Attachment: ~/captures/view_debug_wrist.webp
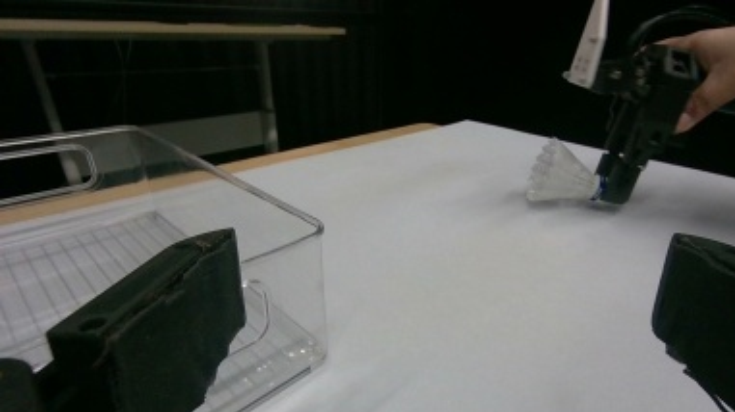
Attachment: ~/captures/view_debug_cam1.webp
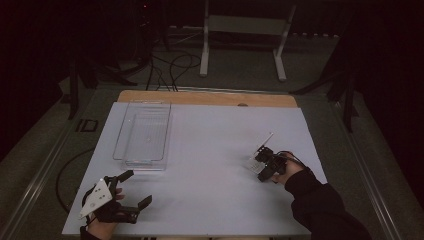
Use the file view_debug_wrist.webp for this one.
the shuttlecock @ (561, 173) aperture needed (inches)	2.2
